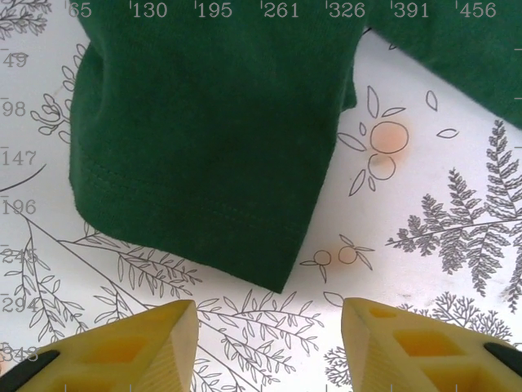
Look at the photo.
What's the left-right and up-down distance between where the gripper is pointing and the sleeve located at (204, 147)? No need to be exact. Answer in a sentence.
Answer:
To face the sleeve located at (204, 147) head-on, the hand should translate 2 cm to the left and 4 cm up.
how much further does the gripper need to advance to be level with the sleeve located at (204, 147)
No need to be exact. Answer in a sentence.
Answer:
In the pointing direction, the distance still to close between the jaws and the sleeve located at (204, 147) is 3 cm.
